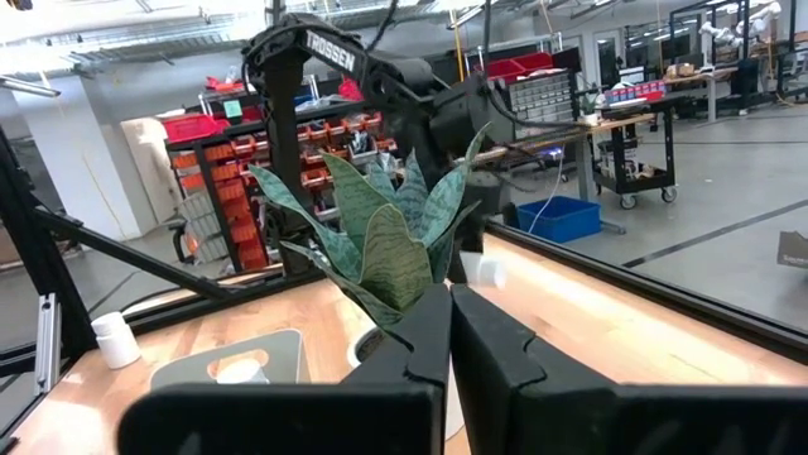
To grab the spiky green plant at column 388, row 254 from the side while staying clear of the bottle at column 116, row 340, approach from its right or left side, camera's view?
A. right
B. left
A. right

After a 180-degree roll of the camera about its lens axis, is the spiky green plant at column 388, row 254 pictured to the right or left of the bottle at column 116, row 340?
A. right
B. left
B. left

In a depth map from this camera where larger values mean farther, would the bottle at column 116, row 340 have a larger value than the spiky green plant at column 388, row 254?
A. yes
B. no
A. yes

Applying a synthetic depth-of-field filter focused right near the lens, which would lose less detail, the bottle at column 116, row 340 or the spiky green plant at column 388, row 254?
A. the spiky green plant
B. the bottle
A. the spiky green plant

